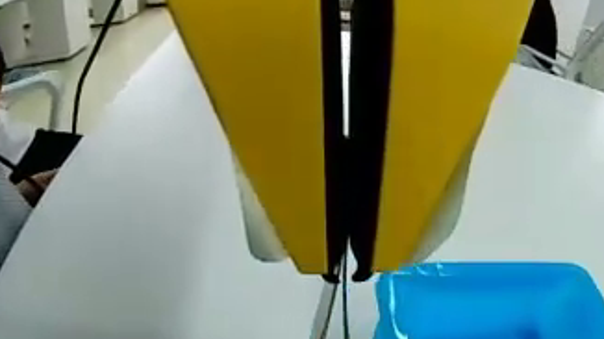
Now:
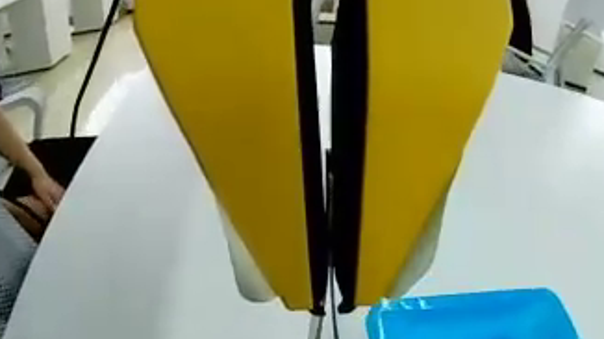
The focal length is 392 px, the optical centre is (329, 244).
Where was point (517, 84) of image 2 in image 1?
[540, 78]
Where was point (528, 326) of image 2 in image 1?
[556, 306]
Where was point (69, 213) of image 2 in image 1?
[71, 176]
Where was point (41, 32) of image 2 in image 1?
[60, 23]
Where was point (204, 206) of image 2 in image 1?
[212, 174]
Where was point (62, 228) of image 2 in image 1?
[61, 191]
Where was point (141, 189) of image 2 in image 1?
[148, 157]
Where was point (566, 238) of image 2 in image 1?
[590, 225]
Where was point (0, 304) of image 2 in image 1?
out of view
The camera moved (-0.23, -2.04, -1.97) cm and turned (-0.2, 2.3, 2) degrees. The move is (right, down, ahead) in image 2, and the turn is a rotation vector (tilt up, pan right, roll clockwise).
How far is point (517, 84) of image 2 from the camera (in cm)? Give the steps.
In image 1: (540, 78)
Lens distortion: too large to triangulate
Estimated depth ≈ 65.3 cm
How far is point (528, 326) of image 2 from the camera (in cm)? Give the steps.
In image 1: (556, 306)
Lens distortion: too large to triangulate
Estimated depth ≈ 21.7 cm
